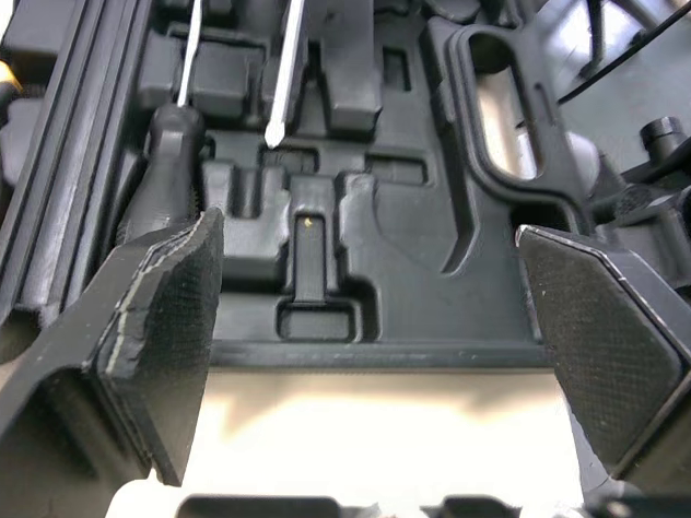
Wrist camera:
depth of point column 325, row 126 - 0.193 metres
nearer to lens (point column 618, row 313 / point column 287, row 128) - Point column 618, row 313
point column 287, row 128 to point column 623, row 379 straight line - 0.156 metres
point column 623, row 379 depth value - 0.069 metres
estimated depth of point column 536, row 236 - 0.096 metres
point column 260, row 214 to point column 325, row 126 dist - 0.060 metres
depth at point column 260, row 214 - 0.157 metres
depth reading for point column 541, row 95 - 0.215 metres
